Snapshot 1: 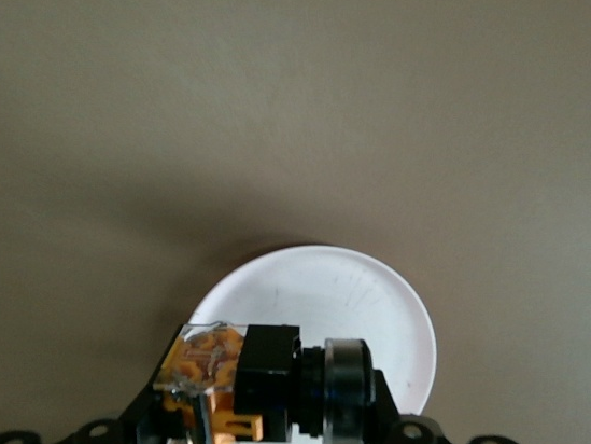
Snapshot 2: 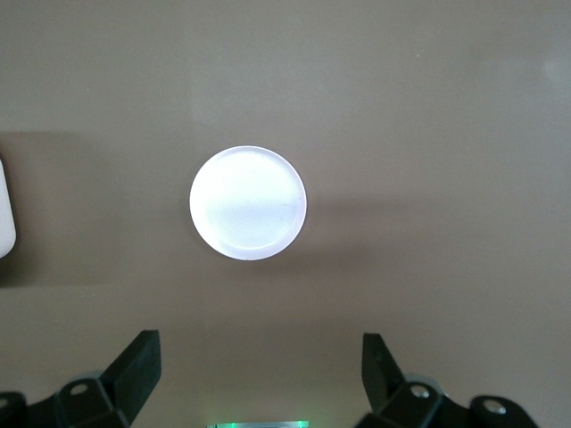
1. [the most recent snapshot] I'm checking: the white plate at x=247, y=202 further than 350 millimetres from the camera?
Yes.
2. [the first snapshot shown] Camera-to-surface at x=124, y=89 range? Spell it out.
Two hundred sixty-three millimetres.
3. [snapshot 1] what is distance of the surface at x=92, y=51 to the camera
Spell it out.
Two hundred fifty-eight millimetres.
